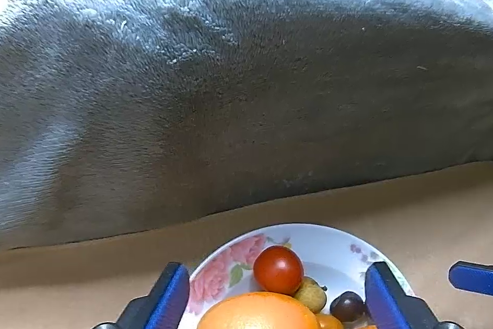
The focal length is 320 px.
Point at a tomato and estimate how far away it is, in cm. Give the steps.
Position in the image: (279, 271)
Opposite edges: (253, 263), (303, 274)
Apparent span = √((303 - 253)² + (274 - 263)²) = 51 px
True span ≈ 3.2 cm
Distance from the camera = focal length × true span / apparent span = 320 × 3.2 / 51 = 20.1 cm
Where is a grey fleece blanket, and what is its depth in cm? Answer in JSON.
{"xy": [99, 87], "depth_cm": 11.1}
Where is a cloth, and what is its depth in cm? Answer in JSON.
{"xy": [461, 202], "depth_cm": 29.8}
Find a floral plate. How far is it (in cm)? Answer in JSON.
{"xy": [337, 259], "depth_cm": 23.1}
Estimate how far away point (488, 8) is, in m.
0.154
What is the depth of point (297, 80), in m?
0.150
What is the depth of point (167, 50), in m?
0.111
